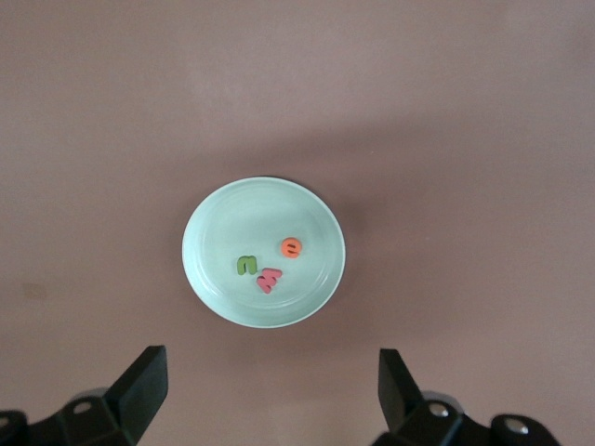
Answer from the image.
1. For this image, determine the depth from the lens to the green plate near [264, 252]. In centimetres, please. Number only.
46.2
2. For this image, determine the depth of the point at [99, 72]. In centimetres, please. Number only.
39.9
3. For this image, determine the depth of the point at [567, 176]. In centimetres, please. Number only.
43.5
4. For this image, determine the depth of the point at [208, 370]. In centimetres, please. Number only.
52.1
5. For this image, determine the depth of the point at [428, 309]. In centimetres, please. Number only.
49.0
